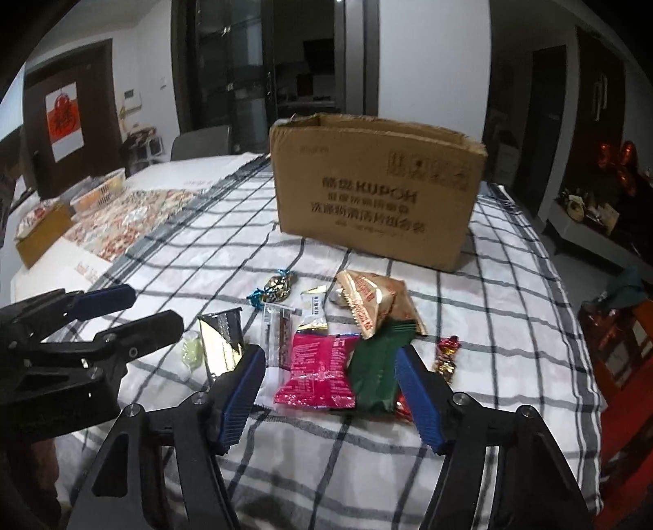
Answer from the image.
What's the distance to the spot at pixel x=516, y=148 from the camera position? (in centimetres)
approximately 225.3 centimetres
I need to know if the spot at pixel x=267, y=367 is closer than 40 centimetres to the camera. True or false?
true
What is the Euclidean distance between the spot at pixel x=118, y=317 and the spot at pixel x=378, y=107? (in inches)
approximately 56.2 inches
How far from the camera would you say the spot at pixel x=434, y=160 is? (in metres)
approximately 0.201 metres
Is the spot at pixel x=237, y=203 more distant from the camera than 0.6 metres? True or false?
false
